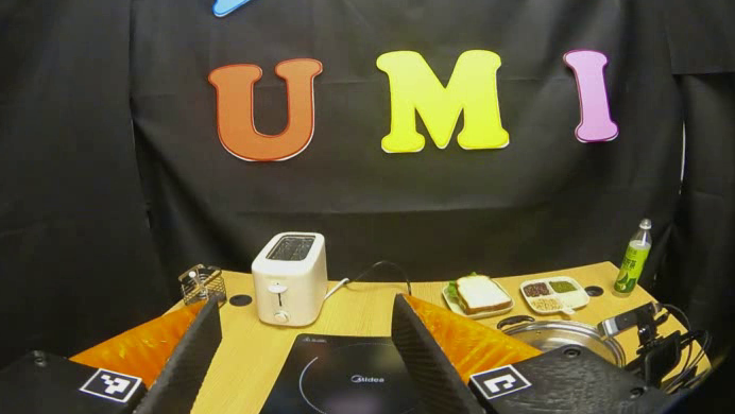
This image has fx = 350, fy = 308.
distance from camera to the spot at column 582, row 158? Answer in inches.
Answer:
32.4 inches
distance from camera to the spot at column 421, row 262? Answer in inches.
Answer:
35.7 inches
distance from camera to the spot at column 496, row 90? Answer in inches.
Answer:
31.3 inches
